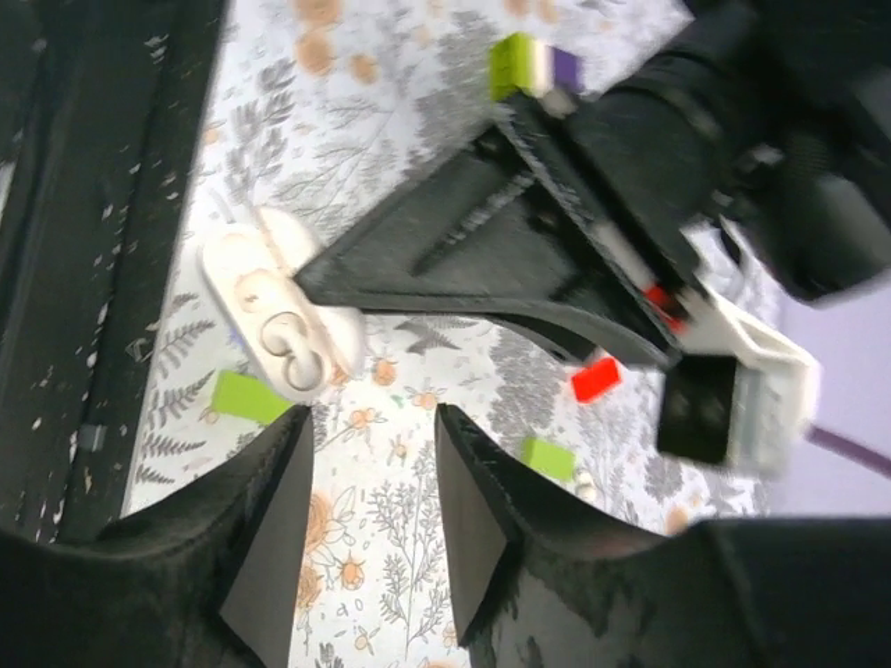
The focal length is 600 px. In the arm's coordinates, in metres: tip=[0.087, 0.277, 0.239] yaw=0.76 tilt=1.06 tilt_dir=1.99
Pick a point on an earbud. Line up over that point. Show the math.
Earbud: at (286, 333)
Spot straight below the gripper: (170, 403)
Gap right in the image ≈ 0.002 m
Gap up in the image ≈ 0.026 m
Image right, in the arm's axes = (cos(yaw), sin(yaw)) = (cos(0.76), sin(0.76)) = (0.725, 0.689)
Image up, in the arm's axes = (-sin(yaw), cos(yaw)) = (-0.689, 0.725)
Move = gap right * image right + gap up * image up = 0.002 * (0.725, 0.689) + 0.026 * (-0.689, 0.725) = (-0.016, 0.020) m
Target = tip + move = (0.087, 0.277) + (-0.016, 0.020) = (0.071, 0.297) m
Length of the move = sqrt((-0.016)^2 + 0.020^2) = 0.026 m
Lined up to begin with (within 0.02 m)? 0.026 >= 0.02, so no
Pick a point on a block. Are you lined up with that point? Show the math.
Block: at (549, 458)
Spot straight below the gripper: (170, 403)
Gap right in the image ≈ 0.299 m
Gap up in the image ≈ -0.050 m
Image right, in the arm's axes = (cos(yaw), sin(yaw)) = (cos(0.76), sin(0.76)) = (0.725, 0.689)
Image up, in the arm's axes = (-sin(yaw), cos(yaw)) = (-0.689, 0.725)
Move = gap right * image right + gap up * image up = 0.299 * (0.725, 0.689) + (-0.050) * (-0.689, 0.725) = (0.251, 0.170) m
Target = tip + move = (0.087, 0.277) + (0.251, 0.170) = (0.338, 0.447) m
Length of the move = sqrt(0.251^2 + 0.170^2) = 0.303 m
Lined up (within 0.02 m)? 0.303 >= 0.02, so no
